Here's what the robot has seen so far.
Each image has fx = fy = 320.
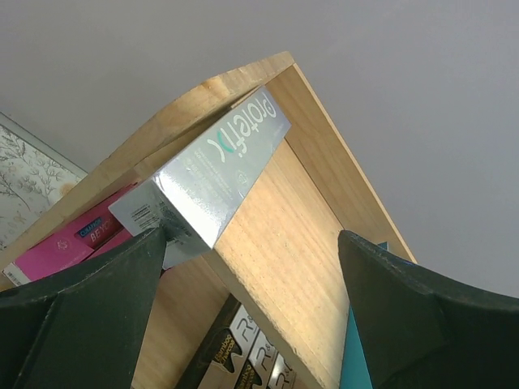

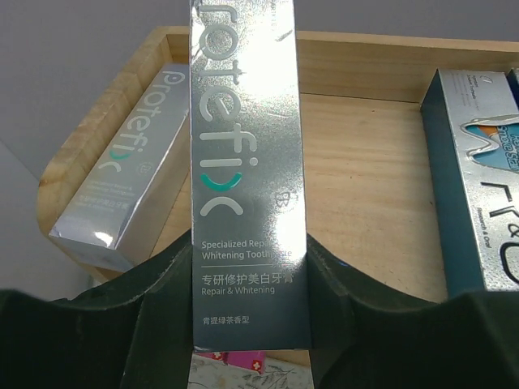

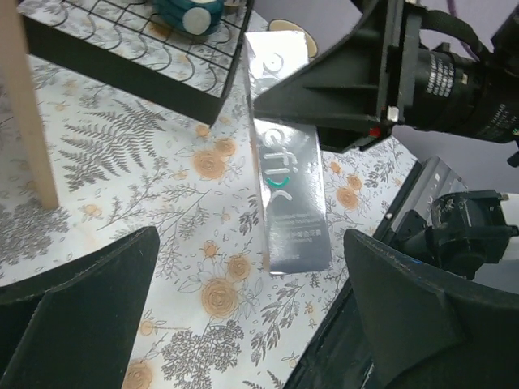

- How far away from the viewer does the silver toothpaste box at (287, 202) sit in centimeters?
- Roughly 21.0 cm
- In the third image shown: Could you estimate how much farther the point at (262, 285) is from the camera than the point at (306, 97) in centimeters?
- Roughly 15.2 cm
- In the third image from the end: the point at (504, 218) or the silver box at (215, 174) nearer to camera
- The silver box at (215, 174)
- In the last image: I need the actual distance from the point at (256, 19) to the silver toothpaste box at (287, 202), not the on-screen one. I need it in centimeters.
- Roughly 57.4 cm
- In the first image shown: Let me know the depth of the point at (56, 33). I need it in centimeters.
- Roughly 45.9 cm
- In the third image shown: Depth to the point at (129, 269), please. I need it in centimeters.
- Roughly 11.8 cm
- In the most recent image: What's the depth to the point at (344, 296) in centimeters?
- Roughly 40.1 cm
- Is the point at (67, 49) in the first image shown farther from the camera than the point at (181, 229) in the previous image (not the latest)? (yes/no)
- Yes
